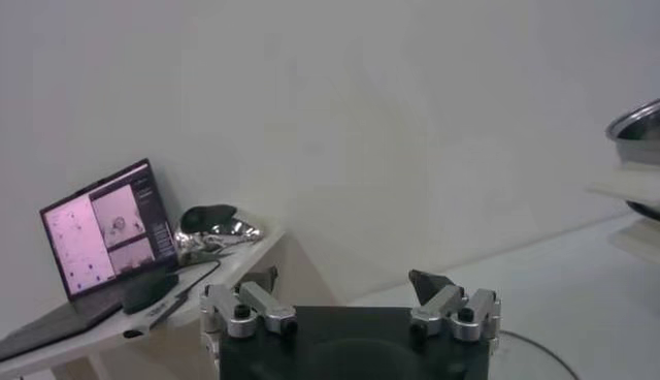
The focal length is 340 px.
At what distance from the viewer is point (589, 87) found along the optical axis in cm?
58.6

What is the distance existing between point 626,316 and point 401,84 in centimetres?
48.5

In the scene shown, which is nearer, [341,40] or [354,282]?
[341,40]

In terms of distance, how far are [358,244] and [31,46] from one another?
3.035 feet

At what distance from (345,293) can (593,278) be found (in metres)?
0.46

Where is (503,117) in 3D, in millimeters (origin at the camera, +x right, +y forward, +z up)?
(318, 623, 137)

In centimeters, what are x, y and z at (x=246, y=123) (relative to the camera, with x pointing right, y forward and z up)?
(-18.5, 73.8, 14.8)

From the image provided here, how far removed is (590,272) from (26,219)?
1.32 metres

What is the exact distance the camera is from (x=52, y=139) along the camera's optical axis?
0.87 meters

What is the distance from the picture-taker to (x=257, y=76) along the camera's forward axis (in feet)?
2.33

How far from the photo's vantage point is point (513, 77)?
0.61 metres

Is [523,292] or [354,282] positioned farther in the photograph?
[354,282]

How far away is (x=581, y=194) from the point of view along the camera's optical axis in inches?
24.35

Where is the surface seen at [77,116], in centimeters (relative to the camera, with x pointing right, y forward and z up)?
(-63.3, 83.6, 18.7)

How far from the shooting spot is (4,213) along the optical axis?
3.132ft

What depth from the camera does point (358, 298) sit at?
0.74 meters

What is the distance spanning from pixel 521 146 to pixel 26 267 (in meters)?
1.33

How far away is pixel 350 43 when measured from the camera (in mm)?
657

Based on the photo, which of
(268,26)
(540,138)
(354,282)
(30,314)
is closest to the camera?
(540,138)

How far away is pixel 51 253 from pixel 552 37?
131.2 cm

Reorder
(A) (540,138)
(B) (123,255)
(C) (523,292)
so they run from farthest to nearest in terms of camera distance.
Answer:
(B) (123,255) → (A) (540,138) → (C) (523,292)

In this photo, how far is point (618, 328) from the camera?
0.39 meters

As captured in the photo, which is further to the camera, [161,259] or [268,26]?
[161,259]
